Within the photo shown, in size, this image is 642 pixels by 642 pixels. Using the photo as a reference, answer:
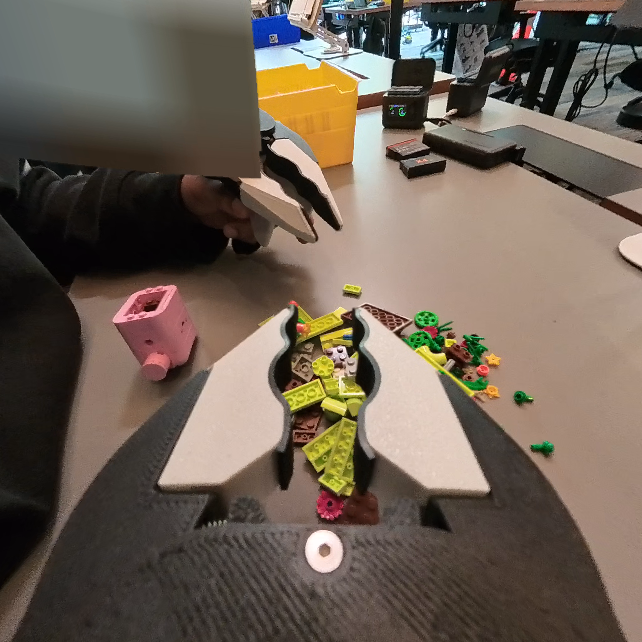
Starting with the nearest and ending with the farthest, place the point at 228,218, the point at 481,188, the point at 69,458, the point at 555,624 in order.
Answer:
the point at 555,624, the point at 69,458, the point at 228,218, the point at 481,188

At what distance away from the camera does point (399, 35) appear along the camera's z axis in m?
1.341

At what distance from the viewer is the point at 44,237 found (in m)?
0.328

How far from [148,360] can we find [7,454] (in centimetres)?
8.7

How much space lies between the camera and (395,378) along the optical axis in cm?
9.0

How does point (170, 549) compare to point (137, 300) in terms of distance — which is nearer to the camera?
point (170, 549)

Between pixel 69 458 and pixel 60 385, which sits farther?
pixel 60 385

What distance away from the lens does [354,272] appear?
1.013 feet

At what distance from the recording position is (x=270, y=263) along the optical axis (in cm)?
33.6

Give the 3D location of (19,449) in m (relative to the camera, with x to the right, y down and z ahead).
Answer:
(-0.177, 0.076, 0.182)

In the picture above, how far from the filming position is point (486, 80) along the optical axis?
557 mm

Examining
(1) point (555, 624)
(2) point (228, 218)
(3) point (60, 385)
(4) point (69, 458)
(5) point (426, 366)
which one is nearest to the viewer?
(1) point (555, 624)

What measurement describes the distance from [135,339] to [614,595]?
293mm

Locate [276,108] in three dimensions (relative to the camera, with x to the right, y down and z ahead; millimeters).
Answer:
(-56, -276, 421)

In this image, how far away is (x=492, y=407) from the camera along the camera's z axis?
0.196 m

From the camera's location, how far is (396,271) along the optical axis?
30.4 cm

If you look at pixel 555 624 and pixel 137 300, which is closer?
pixel 555 624

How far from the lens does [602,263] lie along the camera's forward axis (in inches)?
10.97

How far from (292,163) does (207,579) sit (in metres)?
0.259

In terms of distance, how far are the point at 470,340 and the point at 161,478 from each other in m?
0.217

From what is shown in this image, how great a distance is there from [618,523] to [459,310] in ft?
0.522

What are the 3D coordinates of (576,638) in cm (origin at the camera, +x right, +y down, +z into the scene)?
(3.4, 4.2, 3.8)

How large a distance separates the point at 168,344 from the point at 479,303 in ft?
0.816
